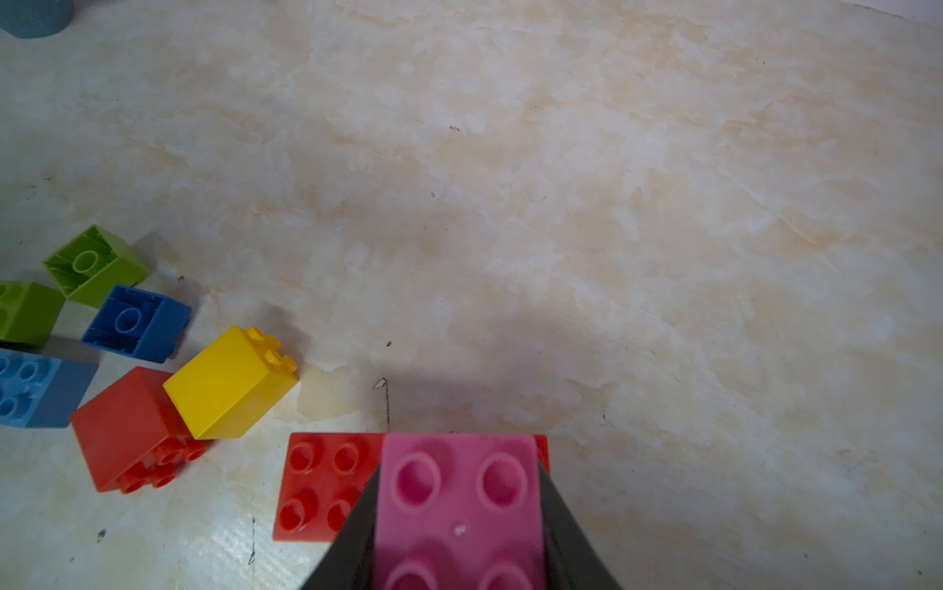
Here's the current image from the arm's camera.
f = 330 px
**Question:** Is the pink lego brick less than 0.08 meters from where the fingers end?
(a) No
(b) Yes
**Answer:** (b) Yes

